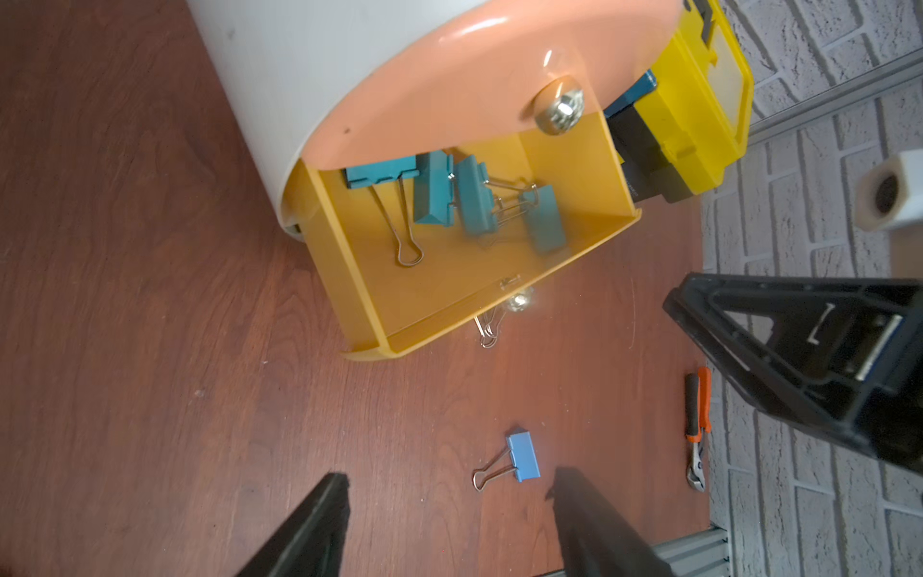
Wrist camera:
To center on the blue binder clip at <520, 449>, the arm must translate right.
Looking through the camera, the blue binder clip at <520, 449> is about 370 millimeters away.
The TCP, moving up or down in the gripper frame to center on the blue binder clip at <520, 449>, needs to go 226 millimeters down.
